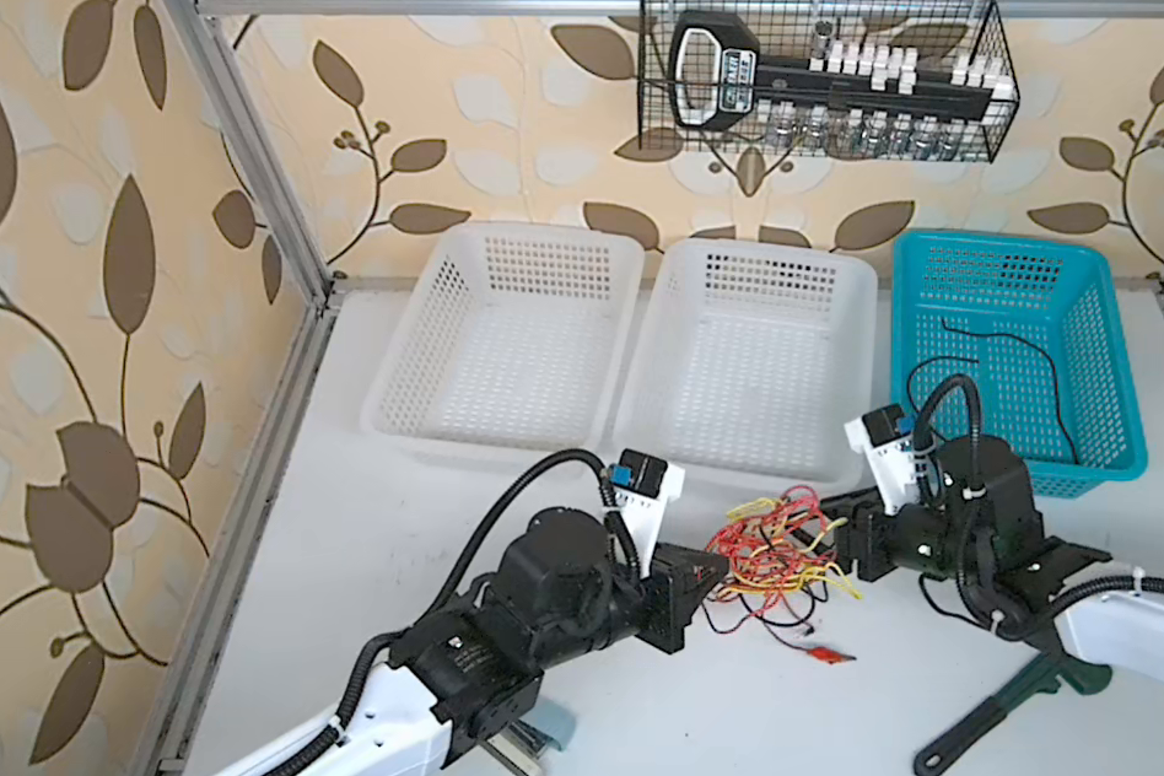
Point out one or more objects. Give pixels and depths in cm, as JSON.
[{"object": "green black pipe wrench", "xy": [928, 759], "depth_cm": 83.2}, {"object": "black socket tool set", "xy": [721, 76], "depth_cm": 85.5}]
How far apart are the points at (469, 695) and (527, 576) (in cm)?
7.9
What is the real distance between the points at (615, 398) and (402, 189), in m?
0.42
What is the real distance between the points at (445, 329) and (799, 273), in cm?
44.7
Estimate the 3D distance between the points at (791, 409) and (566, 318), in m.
0.32
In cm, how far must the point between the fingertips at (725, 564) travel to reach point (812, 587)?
7.6
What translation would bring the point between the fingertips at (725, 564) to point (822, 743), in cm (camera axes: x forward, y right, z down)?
8.4, 9.4, 18.6
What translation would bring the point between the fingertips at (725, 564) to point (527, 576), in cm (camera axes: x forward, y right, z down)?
-18.9, -13.3, -3.1
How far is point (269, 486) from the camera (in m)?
1.05
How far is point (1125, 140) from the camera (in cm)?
108.3
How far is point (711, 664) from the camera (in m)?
0.90
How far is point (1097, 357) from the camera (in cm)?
105.4
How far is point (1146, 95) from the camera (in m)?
1.04
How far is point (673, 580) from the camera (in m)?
0.66
